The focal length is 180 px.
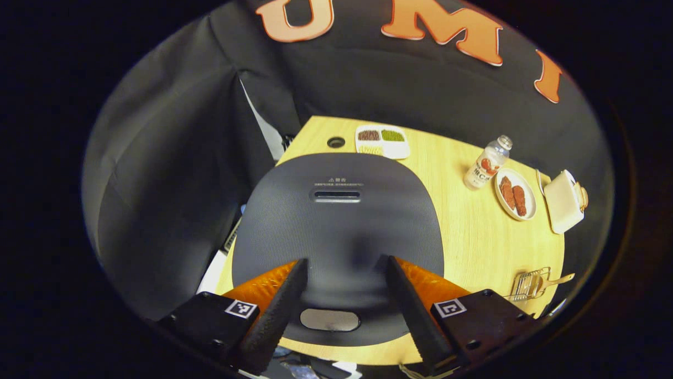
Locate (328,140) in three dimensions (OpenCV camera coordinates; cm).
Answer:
(-2.5, -17.4, 53.1)

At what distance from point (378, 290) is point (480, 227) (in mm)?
357

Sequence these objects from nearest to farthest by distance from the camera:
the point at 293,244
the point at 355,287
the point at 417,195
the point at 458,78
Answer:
the point at 355,287, the point at 293,244, the point at 417,195, the point at 458,78

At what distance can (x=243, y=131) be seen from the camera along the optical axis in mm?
790

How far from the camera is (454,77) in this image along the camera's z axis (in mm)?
309

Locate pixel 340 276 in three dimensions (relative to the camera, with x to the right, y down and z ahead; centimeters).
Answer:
(0.3, 8.3, 13.2)

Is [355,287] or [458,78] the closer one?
[355,287]

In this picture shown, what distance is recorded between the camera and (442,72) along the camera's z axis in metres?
0.314

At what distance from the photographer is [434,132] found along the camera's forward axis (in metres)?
0.533

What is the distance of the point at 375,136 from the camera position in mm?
503

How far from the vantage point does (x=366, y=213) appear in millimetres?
164

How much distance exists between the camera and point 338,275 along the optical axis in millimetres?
132

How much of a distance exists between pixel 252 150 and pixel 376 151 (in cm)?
77.3

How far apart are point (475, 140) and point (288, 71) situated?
78.0 cm

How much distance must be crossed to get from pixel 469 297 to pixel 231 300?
0.129 metres

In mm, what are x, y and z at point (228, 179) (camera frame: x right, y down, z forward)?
(-565, -60, 802)

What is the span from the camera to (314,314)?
11.5 cm

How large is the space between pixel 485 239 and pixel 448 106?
443mm

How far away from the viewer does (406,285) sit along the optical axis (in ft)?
0.307

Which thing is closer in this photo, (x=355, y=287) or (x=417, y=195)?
(x=355, y=287)

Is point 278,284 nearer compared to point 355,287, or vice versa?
point 278,284

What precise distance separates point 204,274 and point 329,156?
105.6 centimetres

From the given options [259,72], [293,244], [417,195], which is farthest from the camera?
[259,72]
